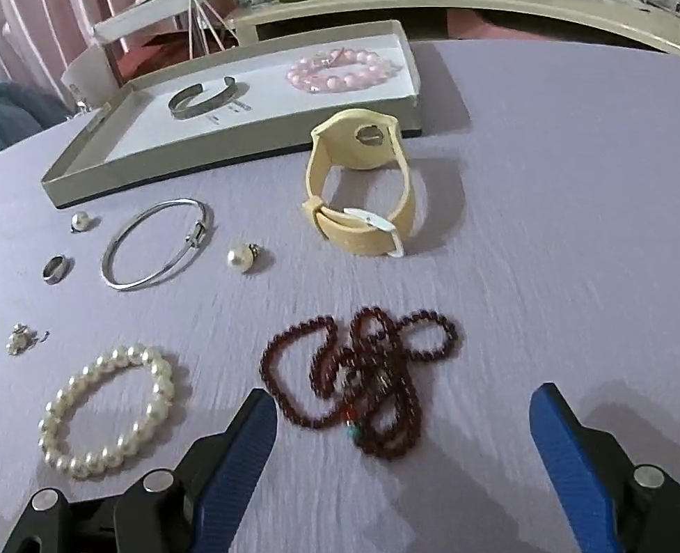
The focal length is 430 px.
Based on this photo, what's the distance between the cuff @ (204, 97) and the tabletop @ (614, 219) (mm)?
358 mm

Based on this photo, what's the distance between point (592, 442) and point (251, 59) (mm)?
429 mm

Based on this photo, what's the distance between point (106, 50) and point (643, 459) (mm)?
882 mm

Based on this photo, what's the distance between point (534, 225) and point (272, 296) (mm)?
127 mm

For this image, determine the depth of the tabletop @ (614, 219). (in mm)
183 mm

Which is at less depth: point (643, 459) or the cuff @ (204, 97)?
point (643, 459)

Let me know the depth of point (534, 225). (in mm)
190 mm

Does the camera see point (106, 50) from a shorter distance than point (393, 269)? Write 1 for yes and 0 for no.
0

